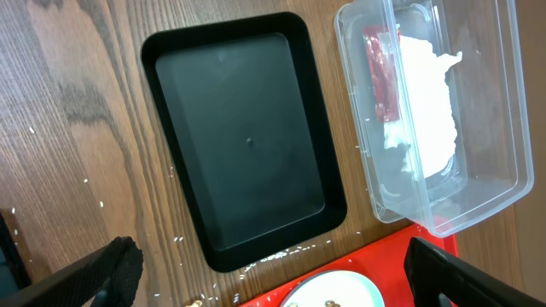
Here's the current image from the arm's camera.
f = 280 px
Someone wants to drag the red wrapper to the black tray at column 230, row 69. Do they drag it right or left in the picture?
left
Does moving the gripper forward 25 cm result in the fingertips passing the red wrapper?
no
